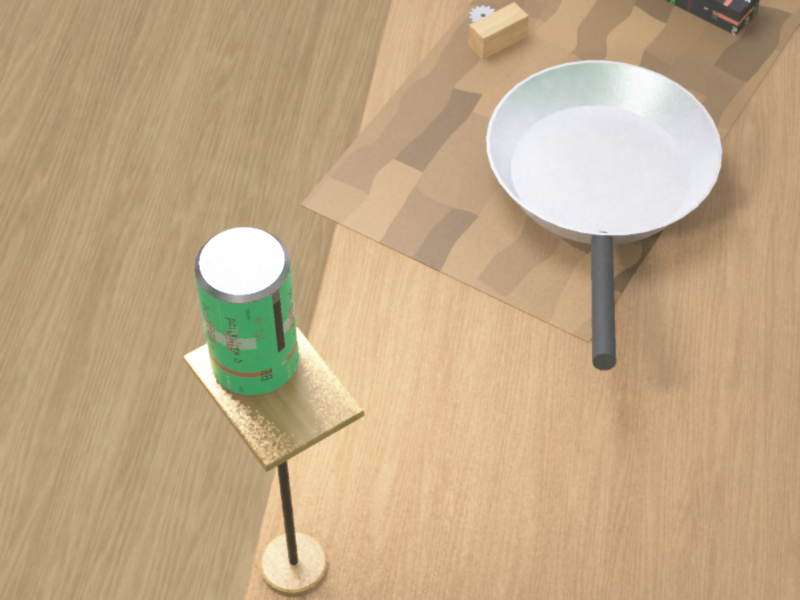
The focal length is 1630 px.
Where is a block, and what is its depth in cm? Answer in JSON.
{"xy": [498, 30], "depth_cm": 178.5}
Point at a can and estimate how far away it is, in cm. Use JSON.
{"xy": [248, 310], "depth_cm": 110.9}
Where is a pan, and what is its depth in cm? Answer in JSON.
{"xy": [603, 163], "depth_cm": 170.7}
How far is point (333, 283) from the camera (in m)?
1.621
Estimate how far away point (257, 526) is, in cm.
249.6
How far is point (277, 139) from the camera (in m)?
2.972
